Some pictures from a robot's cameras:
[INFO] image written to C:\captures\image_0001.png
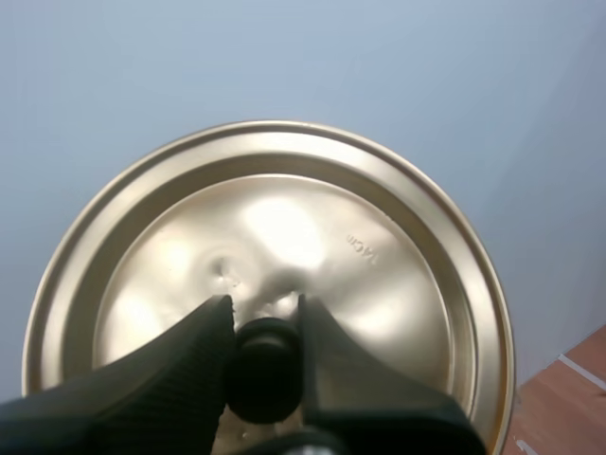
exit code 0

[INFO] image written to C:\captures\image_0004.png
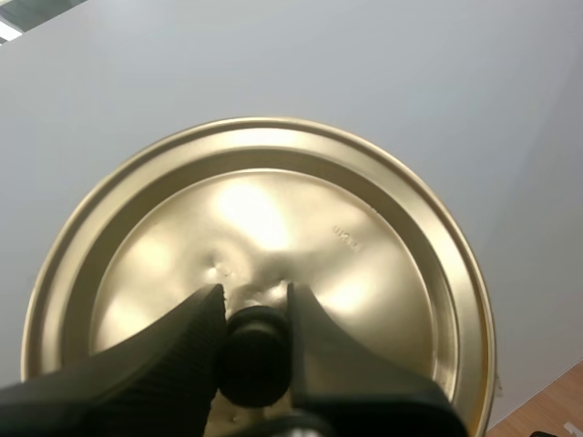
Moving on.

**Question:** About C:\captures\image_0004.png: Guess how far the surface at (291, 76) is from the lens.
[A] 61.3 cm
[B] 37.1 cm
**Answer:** [B] 37.1 cm

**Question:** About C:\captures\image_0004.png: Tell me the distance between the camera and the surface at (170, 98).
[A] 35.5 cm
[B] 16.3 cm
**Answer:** [A] 35.5 cm

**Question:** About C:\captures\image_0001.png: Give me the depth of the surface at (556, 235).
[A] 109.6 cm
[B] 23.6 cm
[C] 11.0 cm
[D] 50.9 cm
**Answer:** [D] 50.9 cm

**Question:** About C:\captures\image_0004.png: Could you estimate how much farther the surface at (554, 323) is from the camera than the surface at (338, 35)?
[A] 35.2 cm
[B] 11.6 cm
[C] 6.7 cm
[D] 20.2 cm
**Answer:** [D] 20.2 cm

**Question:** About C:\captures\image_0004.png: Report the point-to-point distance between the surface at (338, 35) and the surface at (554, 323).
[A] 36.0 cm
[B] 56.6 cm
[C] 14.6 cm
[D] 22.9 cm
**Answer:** [B] 56.6 cm

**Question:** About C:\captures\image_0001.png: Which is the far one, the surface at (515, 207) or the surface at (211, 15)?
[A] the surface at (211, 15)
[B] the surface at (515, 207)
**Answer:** [B] the surface at (515, 207)

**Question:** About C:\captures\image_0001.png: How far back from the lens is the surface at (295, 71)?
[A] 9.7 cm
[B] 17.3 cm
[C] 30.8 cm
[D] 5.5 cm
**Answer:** [C] 30.8 cm

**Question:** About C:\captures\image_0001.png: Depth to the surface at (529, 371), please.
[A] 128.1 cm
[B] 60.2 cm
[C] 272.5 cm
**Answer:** [B] 60.2 cm

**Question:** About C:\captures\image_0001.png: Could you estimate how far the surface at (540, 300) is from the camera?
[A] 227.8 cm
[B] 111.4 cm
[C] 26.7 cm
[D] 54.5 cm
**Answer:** [D] 54.5 cm

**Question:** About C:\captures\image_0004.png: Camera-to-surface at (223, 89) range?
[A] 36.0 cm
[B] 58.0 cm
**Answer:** [A] 36.0 cm

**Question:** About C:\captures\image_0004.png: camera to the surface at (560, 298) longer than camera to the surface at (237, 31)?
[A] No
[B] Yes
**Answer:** [B] Yes

